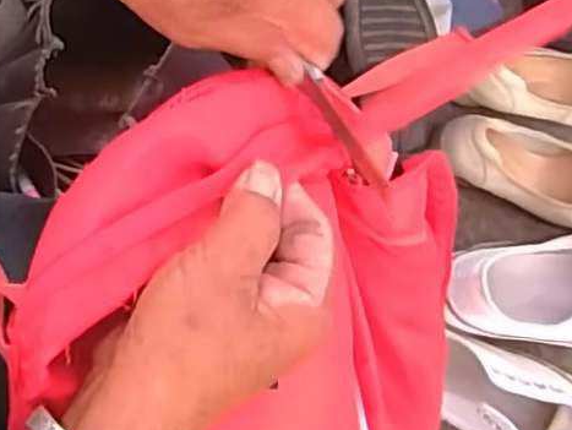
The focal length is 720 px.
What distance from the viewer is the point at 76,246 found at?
26.0cm

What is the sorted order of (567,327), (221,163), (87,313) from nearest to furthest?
1. (87,313)
2. (221,163)
3. (567,327)

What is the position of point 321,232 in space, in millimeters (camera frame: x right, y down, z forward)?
(13, 6, 287)

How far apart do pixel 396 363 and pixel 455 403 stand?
0.582ft

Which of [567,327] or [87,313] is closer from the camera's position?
[87,313]

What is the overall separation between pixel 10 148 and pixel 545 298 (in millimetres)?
527

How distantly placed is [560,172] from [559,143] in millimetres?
31

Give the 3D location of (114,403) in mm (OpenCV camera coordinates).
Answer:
(-58, 63, 245)

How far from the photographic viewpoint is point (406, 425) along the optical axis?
550 mm

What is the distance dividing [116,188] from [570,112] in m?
0.658

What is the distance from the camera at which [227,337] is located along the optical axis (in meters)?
0.249

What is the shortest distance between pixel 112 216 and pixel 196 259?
3.8 cm

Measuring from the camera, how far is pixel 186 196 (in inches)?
10.90

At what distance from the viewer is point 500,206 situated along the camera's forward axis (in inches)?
31.78

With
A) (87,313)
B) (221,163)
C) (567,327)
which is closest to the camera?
(87,313)

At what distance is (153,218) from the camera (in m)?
0.270

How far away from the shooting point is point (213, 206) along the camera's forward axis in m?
0.282

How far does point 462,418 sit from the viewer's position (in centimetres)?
69.8

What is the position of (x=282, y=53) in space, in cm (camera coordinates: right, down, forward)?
(-0.2, -6.9, 30.4)

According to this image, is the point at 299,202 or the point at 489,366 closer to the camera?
the point at 299,202

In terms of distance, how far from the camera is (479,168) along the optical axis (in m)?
0.763

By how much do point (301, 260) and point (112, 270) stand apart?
0.072 metres
